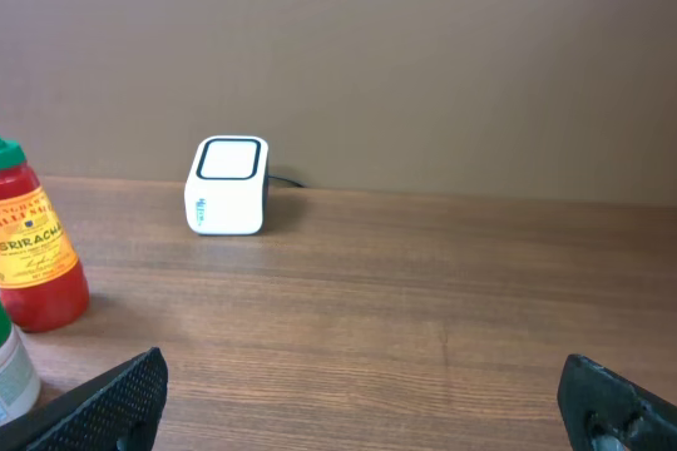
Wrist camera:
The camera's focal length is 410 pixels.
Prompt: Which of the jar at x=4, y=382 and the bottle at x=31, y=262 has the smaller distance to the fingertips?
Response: The jaws are nearer to one of the jar at x=4, y=382 and the bottle at x=31, y=262, namely the jar.

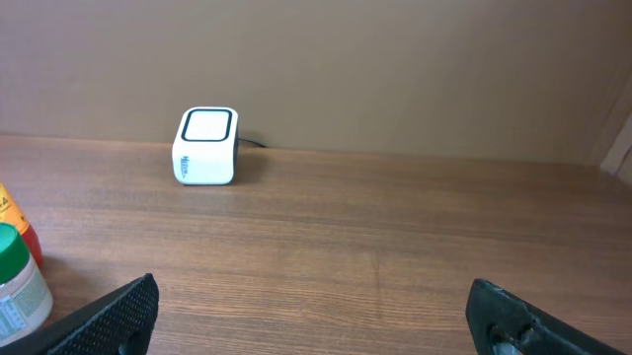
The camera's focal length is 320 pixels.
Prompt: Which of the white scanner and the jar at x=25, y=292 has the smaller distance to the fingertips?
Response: The jaws are nearer to one of the white scanner and the jar at x=25, y=292, namely the jar.

